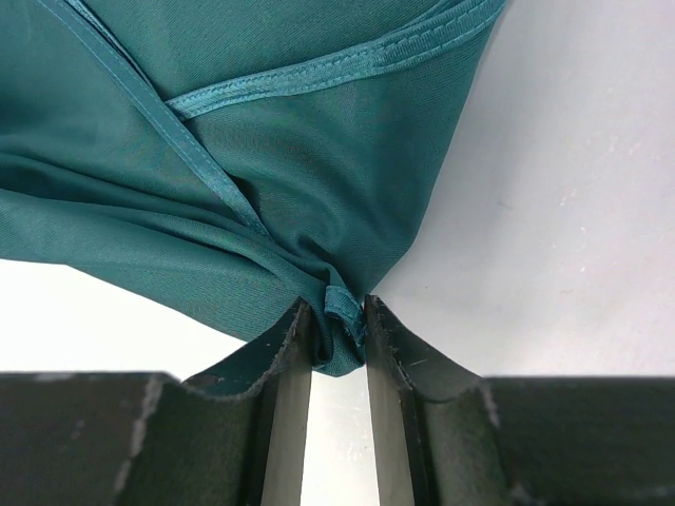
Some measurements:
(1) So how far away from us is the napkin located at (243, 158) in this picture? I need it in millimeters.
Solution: Around 152 mm.
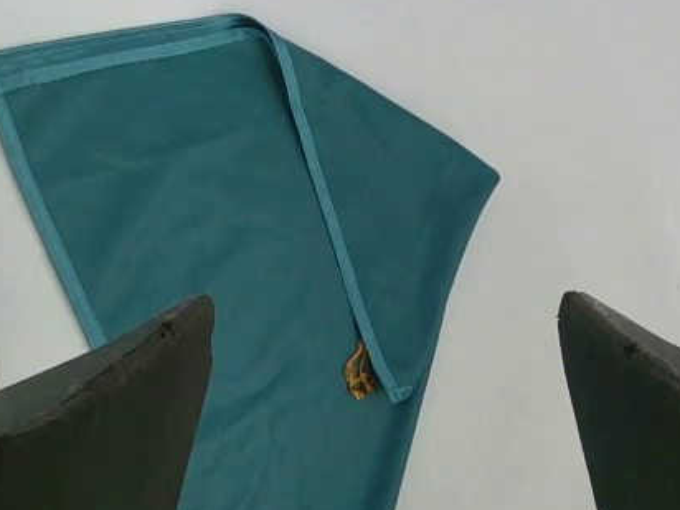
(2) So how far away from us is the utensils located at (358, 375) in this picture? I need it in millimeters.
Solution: Around 443 mm.
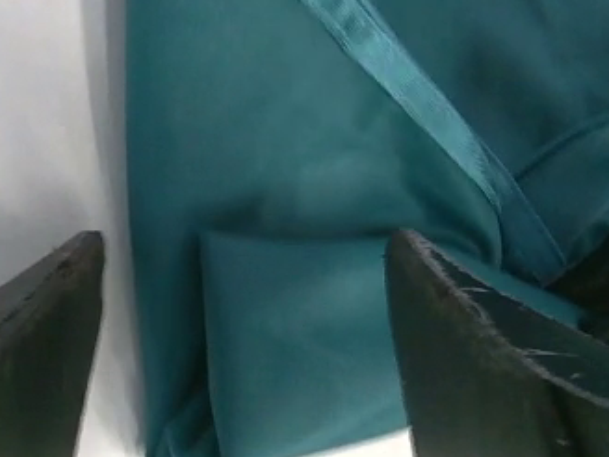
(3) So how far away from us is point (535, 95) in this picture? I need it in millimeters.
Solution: Around 244 mm.
